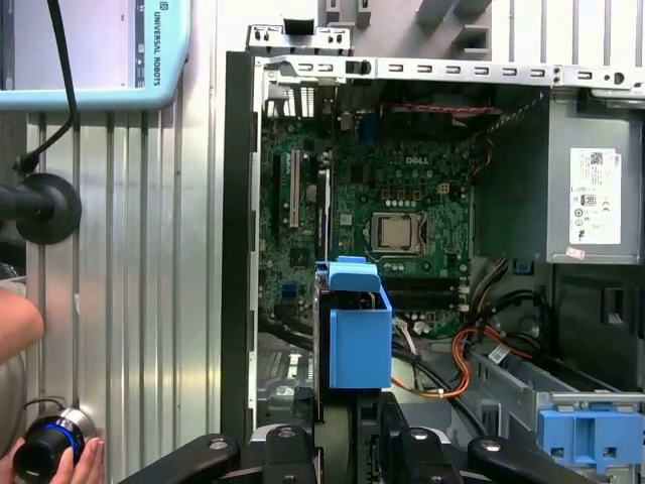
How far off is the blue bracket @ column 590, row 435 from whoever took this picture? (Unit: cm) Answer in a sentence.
Its depth is about 31.3 cm.
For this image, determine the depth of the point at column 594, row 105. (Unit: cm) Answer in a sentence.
Its depth is about 31.4 cm.
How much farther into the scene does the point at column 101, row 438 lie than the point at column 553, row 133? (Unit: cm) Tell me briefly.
By about 14.6 cm.
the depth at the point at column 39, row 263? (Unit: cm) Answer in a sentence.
That's 46.3 cm.
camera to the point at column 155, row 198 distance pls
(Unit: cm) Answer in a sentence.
The depth is 46.5 cm.
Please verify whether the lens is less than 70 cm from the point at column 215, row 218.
Yes.
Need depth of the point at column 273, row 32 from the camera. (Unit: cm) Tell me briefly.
Around 34.0 cm.
